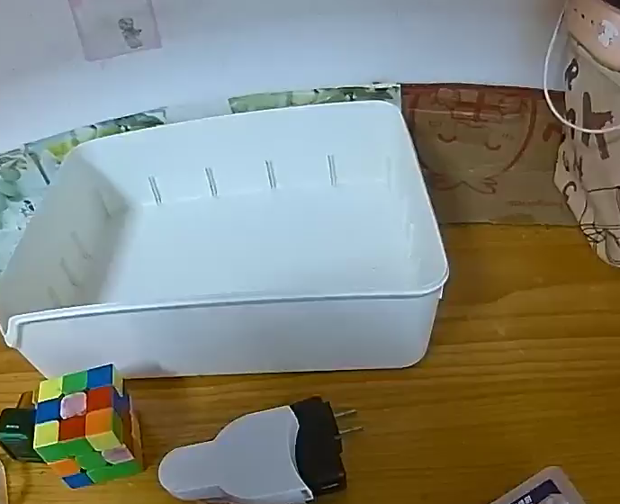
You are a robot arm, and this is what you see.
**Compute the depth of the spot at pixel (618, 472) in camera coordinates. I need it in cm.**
30.4cm

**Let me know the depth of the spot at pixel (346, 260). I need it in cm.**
47.0cm

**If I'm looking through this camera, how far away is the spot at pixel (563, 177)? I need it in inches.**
20.6in

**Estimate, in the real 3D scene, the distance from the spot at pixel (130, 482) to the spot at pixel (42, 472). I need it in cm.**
7.2cm

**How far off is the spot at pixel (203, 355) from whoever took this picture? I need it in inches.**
14.3in

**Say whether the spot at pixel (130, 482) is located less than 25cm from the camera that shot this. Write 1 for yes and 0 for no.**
0

